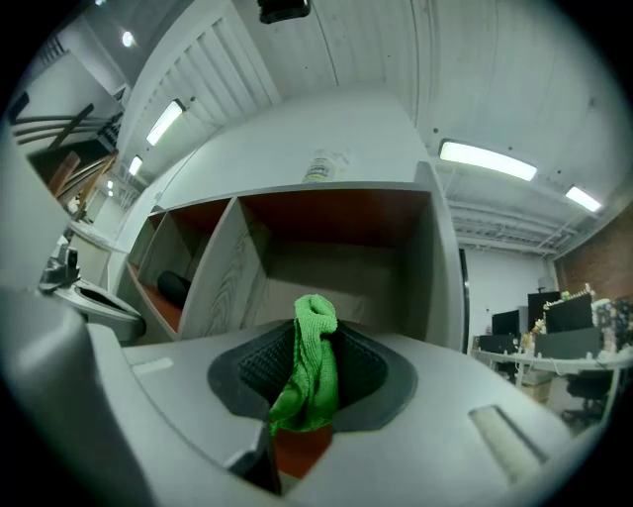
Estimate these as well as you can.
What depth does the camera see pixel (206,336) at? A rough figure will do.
Close to 158 millimeters.
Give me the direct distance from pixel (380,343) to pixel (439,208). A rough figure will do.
Approximately 125 millimeters.
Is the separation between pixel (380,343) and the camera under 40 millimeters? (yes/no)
no
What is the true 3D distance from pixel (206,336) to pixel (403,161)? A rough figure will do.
That's roughly 514 millimeters.
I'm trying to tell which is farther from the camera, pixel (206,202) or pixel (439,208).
Pixel (206,202) sits farther back.
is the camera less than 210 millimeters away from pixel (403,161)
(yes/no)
no
